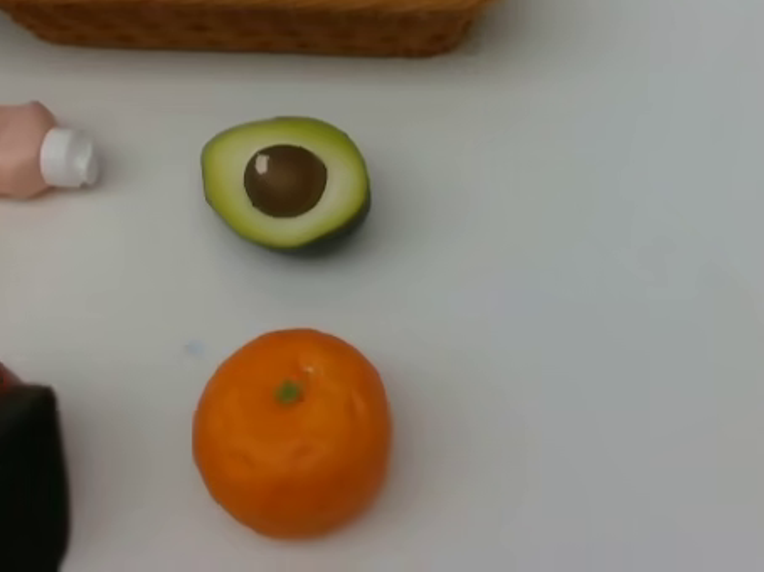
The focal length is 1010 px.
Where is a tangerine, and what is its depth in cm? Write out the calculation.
Position in the image: (293, 428)
Endpoints: (291, 330), (291, 537)
Size in pixels = 537 − 330 = 207 px
Actual size ≈ 7.2 cm
Depth = focal length × actual size / size in pixels = 1010 × 7.2 / 207 = 35.1 cm
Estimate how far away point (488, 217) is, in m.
0.469
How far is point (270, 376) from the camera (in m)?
0.362
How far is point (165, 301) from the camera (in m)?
0.445
